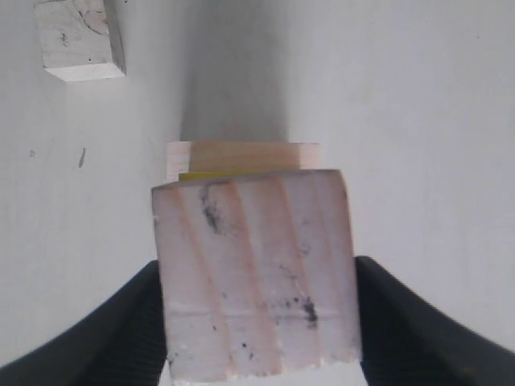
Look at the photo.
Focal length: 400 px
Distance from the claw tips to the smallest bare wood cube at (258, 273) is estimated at 2 centimeters.
